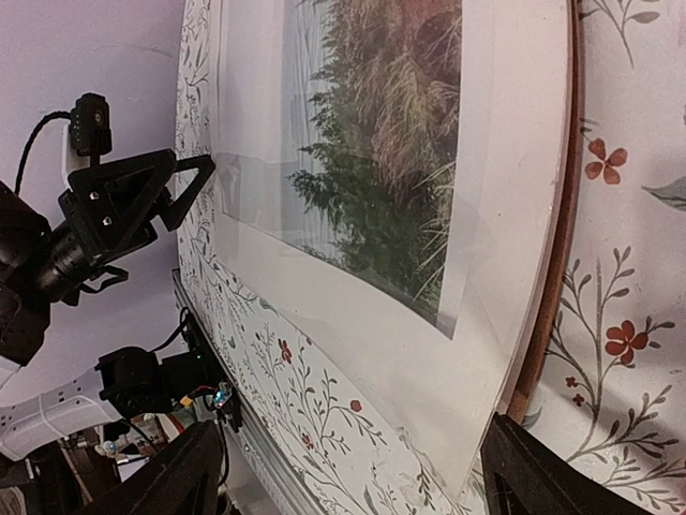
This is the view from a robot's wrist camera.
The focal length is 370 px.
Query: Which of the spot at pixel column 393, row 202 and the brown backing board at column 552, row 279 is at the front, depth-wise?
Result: the brown backing board at column 552, row 279
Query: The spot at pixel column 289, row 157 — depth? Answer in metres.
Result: 0.200m
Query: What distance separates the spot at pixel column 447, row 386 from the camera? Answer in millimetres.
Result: 131mm
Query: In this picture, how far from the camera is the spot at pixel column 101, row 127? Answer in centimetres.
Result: 25.5cm
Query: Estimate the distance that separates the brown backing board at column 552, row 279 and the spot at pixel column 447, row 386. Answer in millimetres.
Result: 60mm
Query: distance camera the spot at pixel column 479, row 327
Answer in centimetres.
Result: 11.5cm
